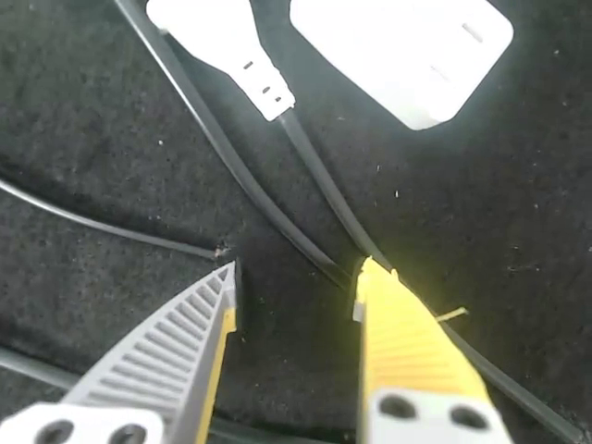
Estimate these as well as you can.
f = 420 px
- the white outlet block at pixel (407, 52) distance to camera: 9.5 centimetres
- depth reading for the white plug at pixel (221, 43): 9.9 centimetres
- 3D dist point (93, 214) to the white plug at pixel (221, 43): 5.6 centimetres
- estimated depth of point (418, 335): 9.2 centimetres
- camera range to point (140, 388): 7.9 centimetres
